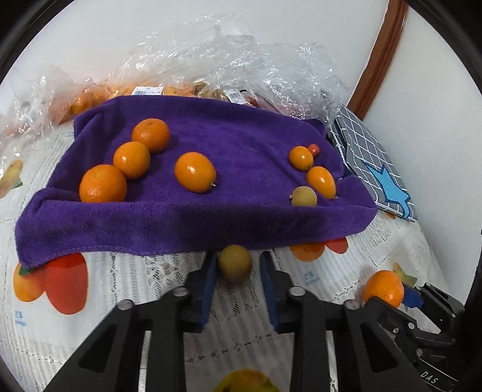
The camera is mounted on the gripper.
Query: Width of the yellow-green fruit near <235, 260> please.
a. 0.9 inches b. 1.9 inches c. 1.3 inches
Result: a
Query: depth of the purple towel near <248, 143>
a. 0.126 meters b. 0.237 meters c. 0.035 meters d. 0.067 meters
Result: b
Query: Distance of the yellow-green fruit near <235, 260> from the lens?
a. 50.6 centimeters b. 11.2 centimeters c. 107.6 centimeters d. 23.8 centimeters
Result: b
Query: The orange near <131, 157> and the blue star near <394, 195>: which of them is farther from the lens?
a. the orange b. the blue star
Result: b
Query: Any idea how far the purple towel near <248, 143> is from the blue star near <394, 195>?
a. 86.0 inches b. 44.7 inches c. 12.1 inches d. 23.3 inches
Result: c
